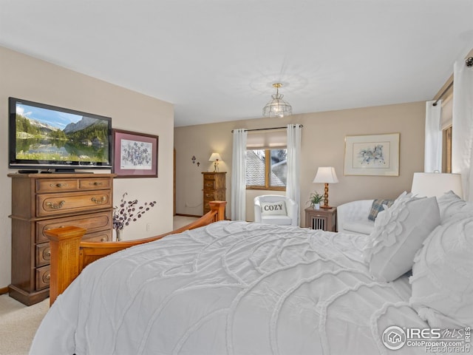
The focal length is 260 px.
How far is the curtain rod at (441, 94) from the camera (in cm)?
350.6
